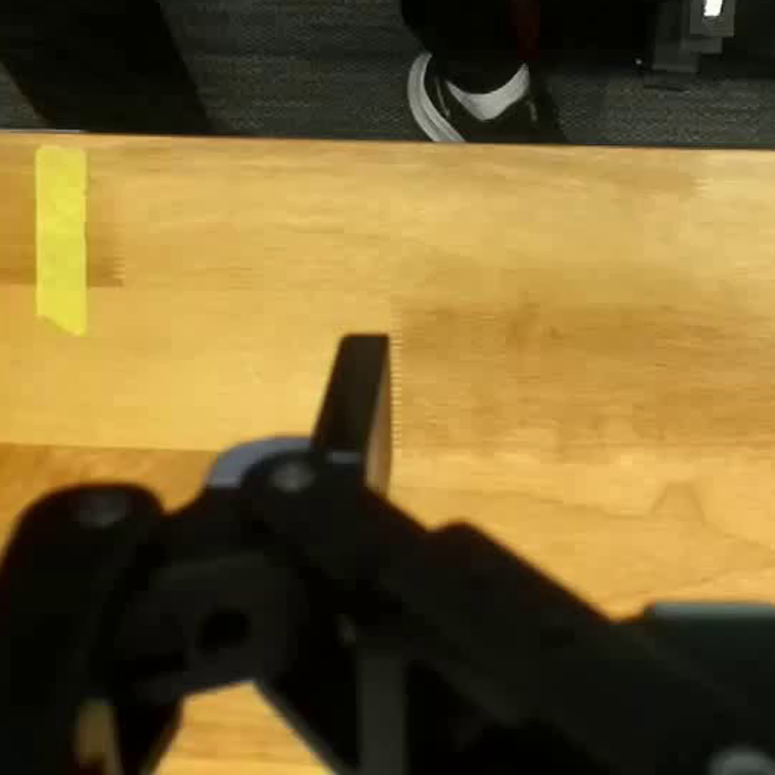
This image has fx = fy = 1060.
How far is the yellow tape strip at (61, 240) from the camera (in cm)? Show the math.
Real size ≈ 8.9 cm
Opposite edges: (61, 146), (61, 330)
Size in pixels = 330 - 146 = 184 px
Distance = focal length × real size / size in pixels = 1060 × 8.9 / 184 = 51.3 cm
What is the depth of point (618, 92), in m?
1.27
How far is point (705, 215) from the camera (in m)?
0.49
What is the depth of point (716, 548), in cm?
50.2
